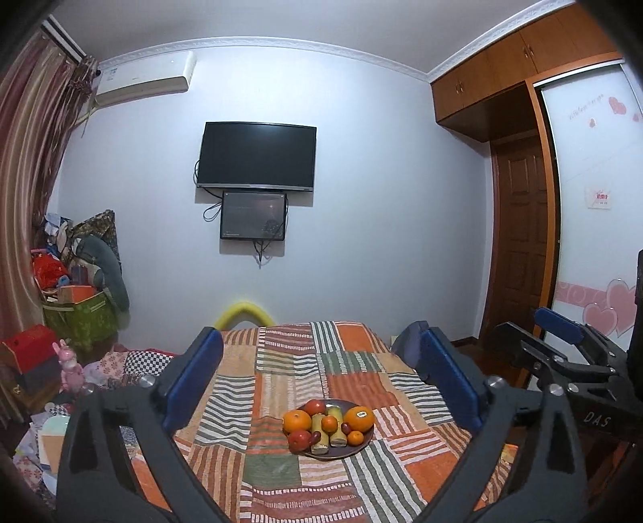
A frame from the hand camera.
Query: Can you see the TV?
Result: Yes.
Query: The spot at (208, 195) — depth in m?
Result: Approximately 1.39m.
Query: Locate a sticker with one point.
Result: (360, 414)
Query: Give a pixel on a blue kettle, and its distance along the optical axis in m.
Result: There isn't a blue kettle in this view.
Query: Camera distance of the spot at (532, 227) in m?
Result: Approximately 1.47m.
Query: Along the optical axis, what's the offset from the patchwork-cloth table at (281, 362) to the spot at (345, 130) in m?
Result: Approximately 0.83m.
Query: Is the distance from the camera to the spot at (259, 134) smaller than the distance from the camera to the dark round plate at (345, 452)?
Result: No.
